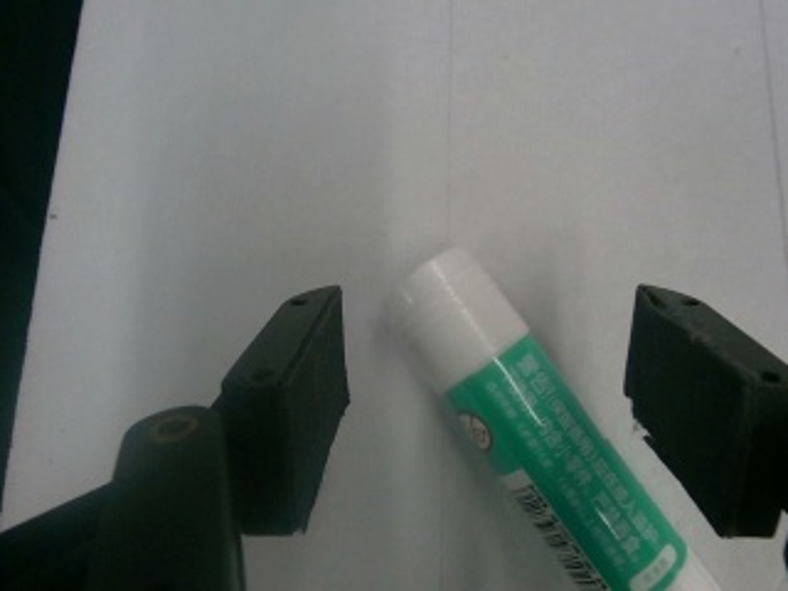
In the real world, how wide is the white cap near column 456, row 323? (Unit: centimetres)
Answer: Just about 2.4cm.
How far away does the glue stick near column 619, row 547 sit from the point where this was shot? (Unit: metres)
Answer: The glue stick near column 619, row 547 sits about 0.105m away.
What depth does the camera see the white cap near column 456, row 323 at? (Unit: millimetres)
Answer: 113mm from the camera.
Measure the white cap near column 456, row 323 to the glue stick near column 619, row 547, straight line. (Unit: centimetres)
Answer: They're about 5.5cm apart.
